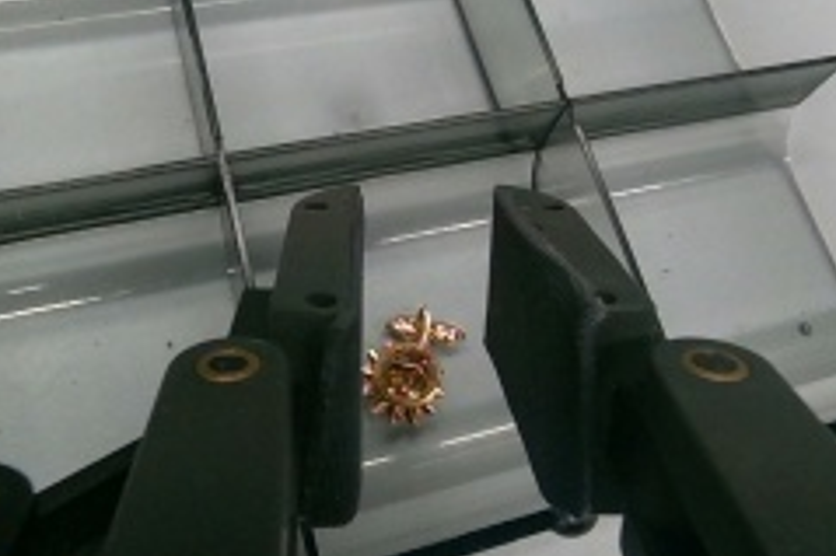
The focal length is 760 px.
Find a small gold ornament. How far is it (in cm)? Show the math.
Location: (404, 389)
Edge pixels: (389, 416), (428, 311)
Size in pixels = √((428 − 389)² + (416 − 311)²) = 112 px
Real size ≈ 2.0 cm
Depth = focal length × real size ÷ size in pixels = 760 × 2.0 ÷ 112 = 13.6 cm
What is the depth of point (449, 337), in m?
0.136
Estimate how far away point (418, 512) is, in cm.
12.6
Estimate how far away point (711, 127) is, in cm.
16.3
